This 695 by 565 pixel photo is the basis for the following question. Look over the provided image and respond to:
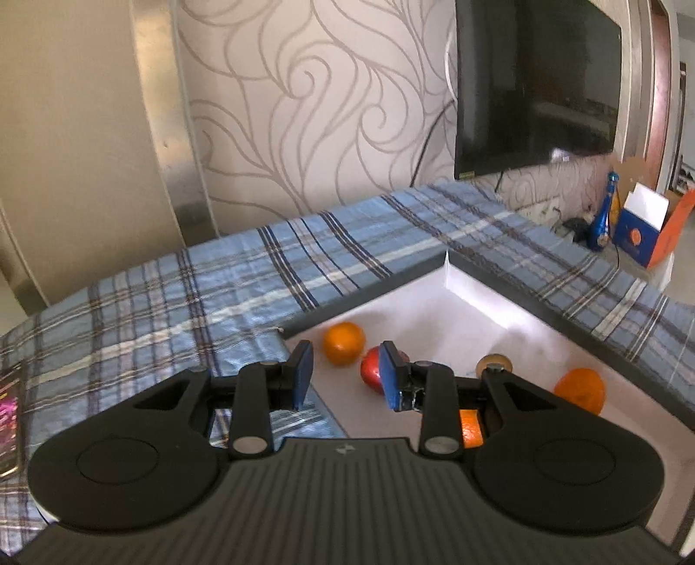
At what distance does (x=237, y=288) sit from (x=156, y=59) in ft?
1.070

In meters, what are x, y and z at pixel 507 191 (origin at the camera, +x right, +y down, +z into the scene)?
(0.457, -0.232, 0.824)

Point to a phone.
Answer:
(8, 417)

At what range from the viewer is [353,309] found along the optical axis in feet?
0.870

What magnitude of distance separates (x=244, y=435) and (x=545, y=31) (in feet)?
2.946

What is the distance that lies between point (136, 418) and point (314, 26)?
56.8 cm

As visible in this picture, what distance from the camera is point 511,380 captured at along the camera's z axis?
0.276 feet

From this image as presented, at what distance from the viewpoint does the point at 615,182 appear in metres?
0.845

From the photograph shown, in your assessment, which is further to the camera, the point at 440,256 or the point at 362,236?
the point at 362,236

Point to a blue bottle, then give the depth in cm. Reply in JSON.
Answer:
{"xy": [606, 213], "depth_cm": 92.8}

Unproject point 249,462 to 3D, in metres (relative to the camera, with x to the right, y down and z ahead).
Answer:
(-0.019, 0.037, 0.054)

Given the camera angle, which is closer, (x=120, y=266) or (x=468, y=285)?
(x=468, y=285)

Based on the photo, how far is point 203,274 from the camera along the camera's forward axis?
1.159 feet

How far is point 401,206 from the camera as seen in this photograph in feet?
1.531

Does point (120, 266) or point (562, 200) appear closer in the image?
point (120, 266)

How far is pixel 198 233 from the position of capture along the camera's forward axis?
45.7cm

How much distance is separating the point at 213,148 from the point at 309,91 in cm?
18.4

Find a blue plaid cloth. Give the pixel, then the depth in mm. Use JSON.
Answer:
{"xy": [216, 283], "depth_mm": 347}

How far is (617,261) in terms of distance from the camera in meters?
0.925

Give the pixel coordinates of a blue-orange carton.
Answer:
(647,230)

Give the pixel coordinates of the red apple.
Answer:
(373, 370)

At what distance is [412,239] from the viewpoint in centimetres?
40.2
